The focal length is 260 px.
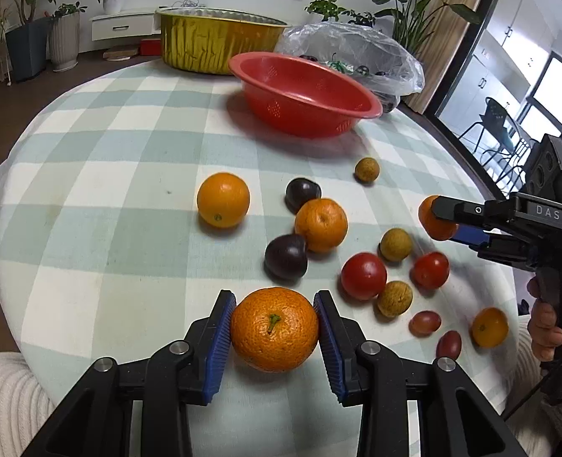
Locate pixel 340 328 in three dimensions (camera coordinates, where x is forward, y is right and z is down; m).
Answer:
(0.089, 0.022, 0.037)

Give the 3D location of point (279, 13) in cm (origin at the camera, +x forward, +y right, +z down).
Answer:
(168.0, 0.4, -187.2)

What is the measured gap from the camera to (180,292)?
0.14 m

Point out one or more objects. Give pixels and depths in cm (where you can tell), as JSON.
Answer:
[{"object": "stemmed mandarin", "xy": [276, 333], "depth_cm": 9.4}, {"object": "gold foil pan", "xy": [214, 43], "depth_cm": 30.4}, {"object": "checked tablecloth", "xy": [113, 215], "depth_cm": 15.8}, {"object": "empty red colander", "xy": [306, 93]}, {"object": "crumpled plastic bag", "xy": [348, 55], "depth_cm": 43.3}]

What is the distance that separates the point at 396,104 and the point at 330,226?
0.36 metres

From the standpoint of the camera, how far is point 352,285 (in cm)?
15.9

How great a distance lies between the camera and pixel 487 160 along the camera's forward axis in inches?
84.22

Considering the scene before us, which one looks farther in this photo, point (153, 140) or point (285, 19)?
point (285, 19)

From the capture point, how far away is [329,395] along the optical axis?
125 mm

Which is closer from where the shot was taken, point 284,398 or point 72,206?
point 284,398

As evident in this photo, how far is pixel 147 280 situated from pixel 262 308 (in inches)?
3.23

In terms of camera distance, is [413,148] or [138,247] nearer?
[138,247]

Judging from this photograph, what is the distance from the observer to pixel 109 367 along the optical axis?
5.9 centimetres

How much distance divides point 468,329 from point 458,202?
0.12 m

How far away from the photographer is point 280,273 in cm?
15.7

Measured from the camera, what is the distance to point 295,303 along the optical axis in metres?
0.10

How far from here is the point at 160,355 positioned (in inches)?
2.71
